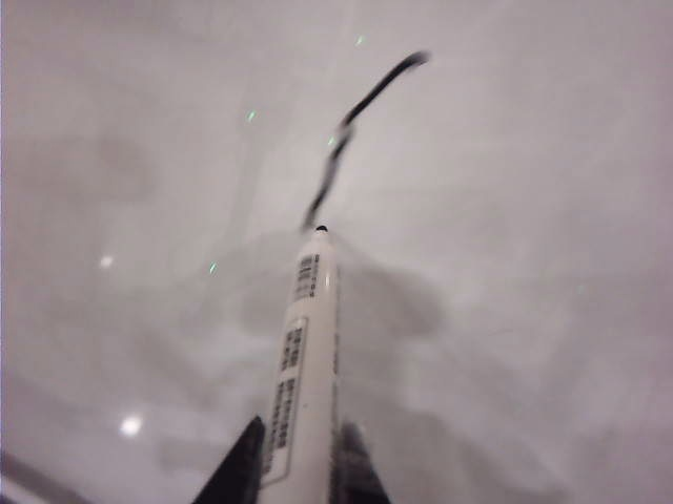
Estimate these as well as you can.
1. Estimate the camera's range to the whiteboard seen at (526, 210). Give it in cm. Format: JSON
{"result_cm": 16.2}
2. Please report the distance between the lens and the marker seen at (305, 347). Give it in cm. Format: JSON
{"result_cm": 11.1}
3. Depth comparison between point (201, 426) and the black stroke seen at (367, 101): which is farther? Format: JSON
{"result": "point (201, 426)"}
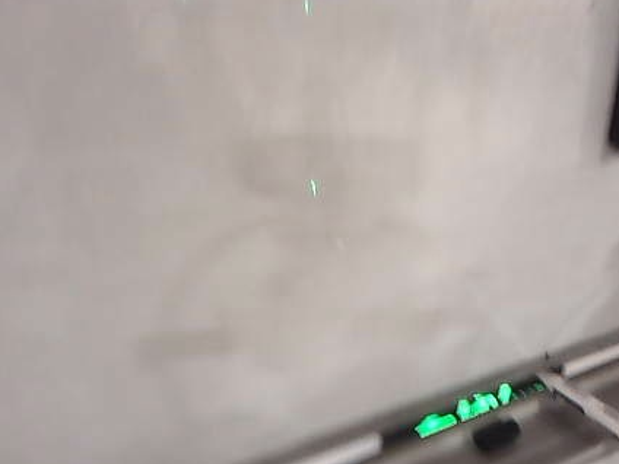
4. Estimate the camera's range to the green glow seen at (466, 413). Give it in cm. Format: JSON
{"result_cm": 47.6}
5. Please report the distance between the lens and point (189, 429). Give it in cm. Format: JSON
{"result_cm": 35.6}
6. Depth comparison between point (543, 229) and point (75, 295): which is farther? Format: JSON
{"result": "point (543, 229)"}
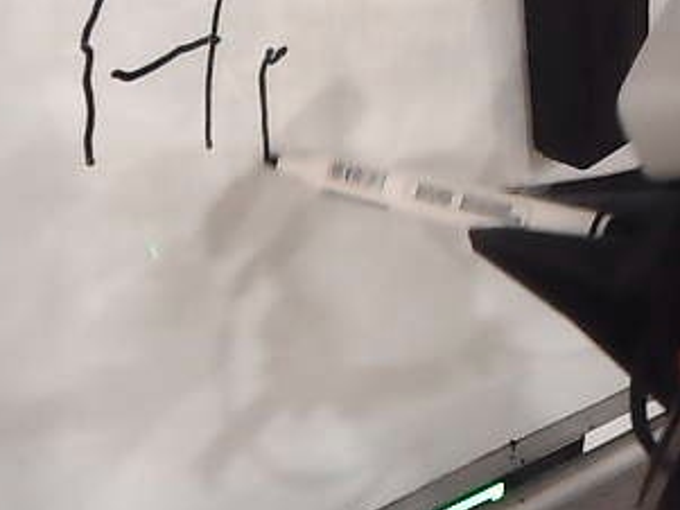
7. Estimate the camera's range to the black eraser block seen at (586, 14). Give it in cm. Format: JSON
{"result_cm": 42.8}
8. Please report the distance between the lens and point (446, 37). Give it in cm. Format: JSON
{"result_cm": 41.9}
9. Depth comparison between point (464, 136) and point (475, 497): which is farther? Format: JSON
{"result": "point (475, 497)"}
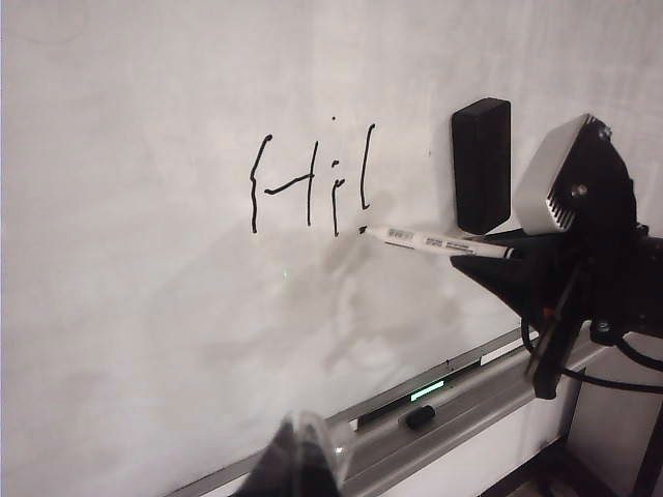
10. Estimate the camera's range to point (358, 240). Give it in cm. Format: JSON
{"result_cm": 40.9}
11. Please report the distance between the lens and point (493, 56). Give it in cm. Format: JSON
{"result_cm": 42.2}
12. Depth comparison between the whiteboard tray seen at (456, 399) and the eraser seen at (482, 166): which is farther? Format: JSON
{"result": "whiteboard tray"}
